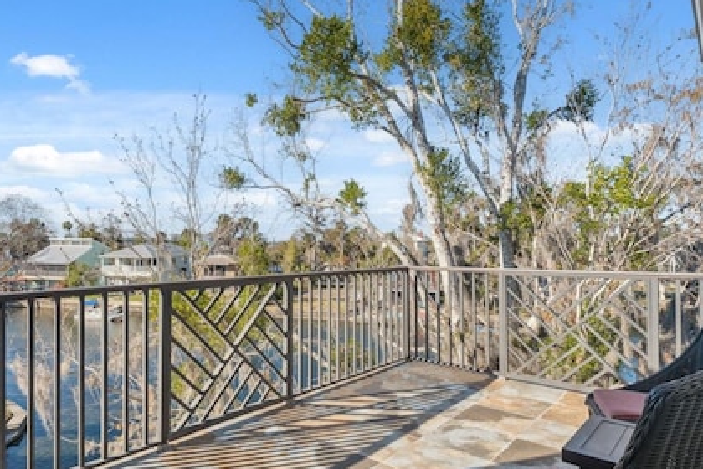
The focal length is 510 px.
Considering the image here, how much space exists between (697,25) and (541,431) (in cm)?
278

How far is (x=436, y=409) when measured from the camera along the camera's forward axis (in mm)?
3761

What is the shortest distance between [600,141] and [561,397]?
6.48 metres

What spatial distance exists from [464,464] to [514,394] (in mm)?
1483

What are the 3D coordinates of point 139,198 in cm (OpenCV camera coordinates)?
(-447, -76, 1024)

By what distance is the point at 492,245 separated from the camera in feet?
31.3

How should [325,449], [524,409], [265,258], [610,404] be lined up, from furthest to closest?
[265,258] → [524,409] → [325,449] → [610,404]

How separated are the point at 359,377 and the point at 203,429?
1.64 m

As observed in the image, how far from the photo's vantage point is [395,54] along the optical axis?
8270mm

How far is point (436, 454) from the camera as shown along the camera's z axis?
9.74 ft

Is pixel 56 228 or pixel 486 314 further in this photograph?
pixel 56 228

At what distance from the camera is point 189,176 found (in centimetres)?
1028

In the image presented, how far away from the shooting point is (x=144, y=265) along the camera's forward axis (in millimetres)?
10937

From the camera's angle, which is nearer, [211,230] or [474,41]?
[474,41]

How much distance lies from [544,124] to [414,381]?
6429 mm

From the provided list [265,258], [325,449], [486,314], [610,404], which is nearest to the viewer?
[610,404]

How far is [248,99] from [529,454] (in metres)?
7.76

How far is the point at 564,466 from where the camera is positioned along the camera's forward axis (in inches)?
115

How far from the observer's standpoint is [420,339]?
18.1ft

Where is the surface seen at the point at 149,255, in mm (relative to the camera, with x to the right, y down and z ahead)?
(-4434, 462, 10636)

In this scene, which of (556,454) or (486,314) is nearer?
(556,454)

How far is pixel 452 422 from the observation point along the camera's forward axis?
3.50m

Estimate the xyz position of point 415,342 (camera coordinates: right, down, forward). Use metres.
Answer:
(0.64, 1.11, 5.28)
